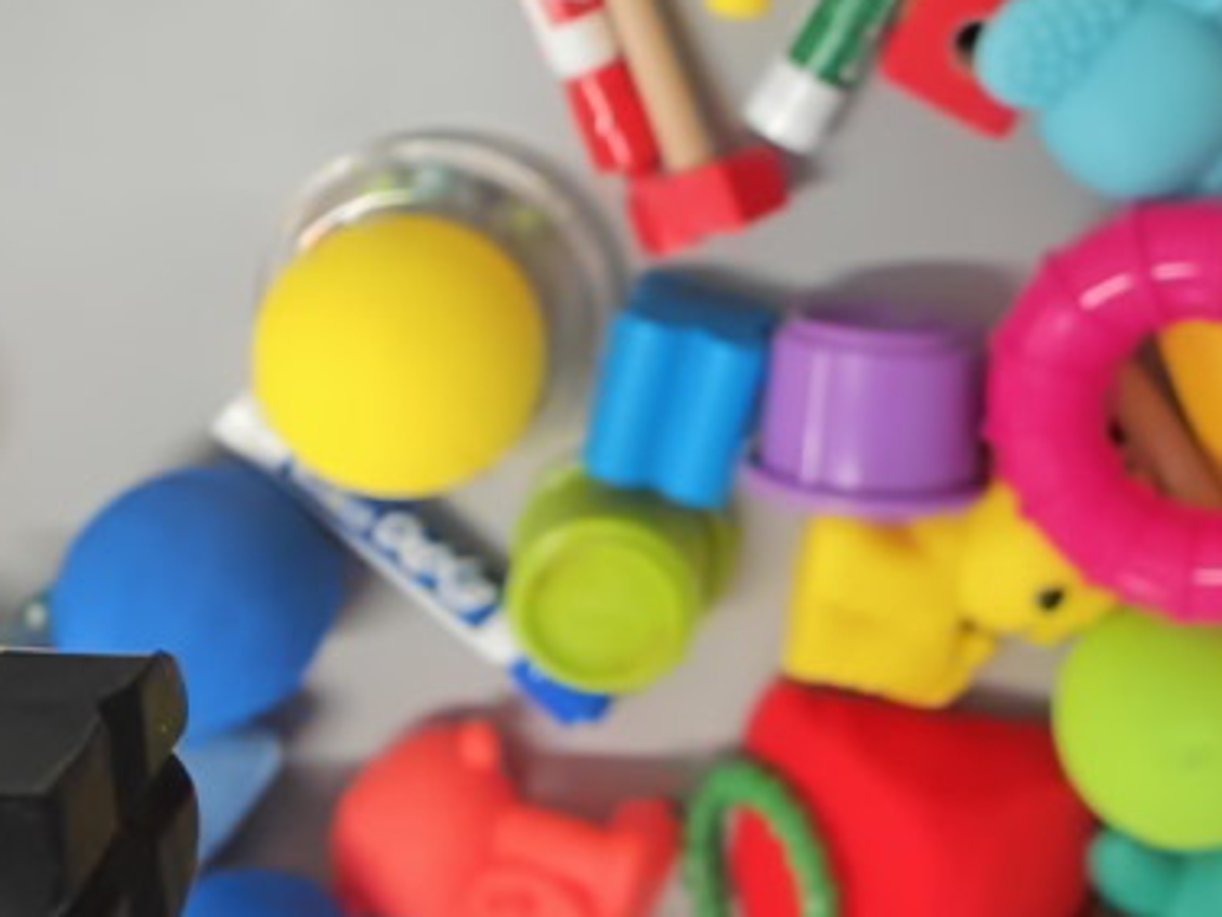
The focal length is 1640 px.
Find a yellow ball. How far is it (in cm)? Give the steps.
Position in the image: (401, 346)
Endpoints: (300, 455), (502, 253)
Apparent span = sqrt((502 - 300)^2 + (455 - 253)^2) = 286 px
Physical span: about 6.1 cm
Depth = focal length * physical span / apparent span = 1640 * 6.1 / 286 = 35.0 cm
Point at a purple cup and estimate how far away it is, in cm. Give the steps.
Position in the image: (872, 427)
Endpoints: (769, 394), (980, 434)
Apparent span = sqrt((980 - 769)^2 + (434 - 394)^2) = 215 px
Physical span: about 4.8 cm
Depth = focal length * physical span / apparent span = 1640 * 4.8 / 215 = 36.6 cm
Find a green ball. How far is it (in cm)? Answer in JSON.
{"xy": [1181, 720], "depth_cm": 37.3}
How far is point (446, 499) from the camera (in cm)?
42.2
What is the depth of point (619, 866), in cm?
40.9
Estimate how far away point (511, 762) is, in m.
0.445
